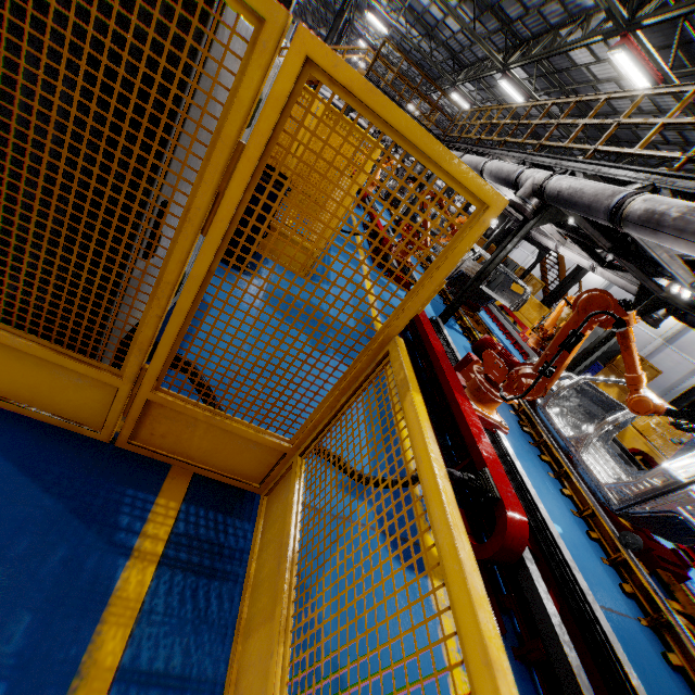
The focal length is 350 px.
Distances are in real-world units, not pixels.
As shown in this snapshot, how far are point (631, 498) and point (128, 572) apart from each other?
551cm

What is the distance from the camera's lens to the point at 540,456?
5.82 m

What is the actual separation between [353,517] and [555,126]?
954cm

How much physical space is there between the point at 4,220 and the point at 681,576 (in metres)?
7.45

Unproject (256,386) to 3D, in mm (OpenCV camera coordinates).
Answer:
(-826, 351, 3166)

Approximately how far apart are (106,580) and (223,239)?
1.65 meters

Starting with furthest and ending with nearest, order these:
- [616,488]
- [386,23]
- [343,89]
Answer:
1. [386,23]
2. [616,488]
3. [343,89]

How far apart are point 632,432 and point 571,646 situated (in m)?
10.7

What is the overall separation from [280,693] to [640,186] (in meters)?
7.05

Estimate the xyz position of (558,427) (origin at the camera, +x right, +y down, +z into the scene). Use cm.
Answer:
(347, 131, 571)

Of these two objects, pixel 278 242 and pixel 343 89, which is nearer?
pixel 343 89

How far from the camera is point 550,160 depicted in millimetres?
7461

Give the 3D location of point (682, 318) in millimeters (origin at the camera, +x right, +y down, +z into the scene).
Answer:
(7471, -642, 7750)

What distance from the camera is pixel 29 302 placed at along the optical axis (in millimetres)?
1678

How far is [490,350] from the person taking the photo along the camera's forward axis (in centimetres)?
438

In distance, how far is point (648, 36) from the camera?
34.2 ft

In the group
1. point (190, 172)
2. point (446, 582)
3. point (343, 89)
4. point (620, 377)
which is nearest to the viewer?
point (446, 582)

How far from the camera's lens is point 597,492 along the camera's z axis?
492cm

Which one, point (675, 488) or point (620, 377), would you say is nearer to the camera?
point (675, 488)

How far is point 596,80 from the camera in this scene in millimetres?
13875

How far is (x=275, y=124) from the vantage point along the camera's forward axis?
1248mm

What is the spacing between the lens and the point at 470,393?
467 cm

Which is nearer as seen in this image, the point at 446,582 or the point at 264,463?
the point at 446,582
